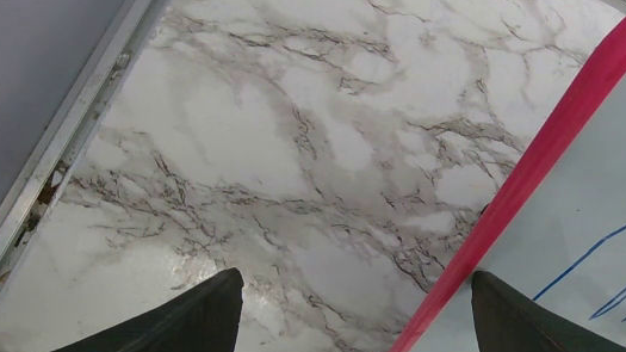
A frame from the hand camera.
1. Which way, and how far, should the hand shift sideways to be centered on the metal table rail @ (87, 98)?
7.9 inches left
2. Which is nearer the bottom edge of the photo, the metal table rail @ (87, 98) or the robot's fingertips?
the robot's fingertips
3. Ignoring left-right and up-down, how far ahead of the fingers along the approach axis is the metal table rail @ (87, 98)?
7.9 inches
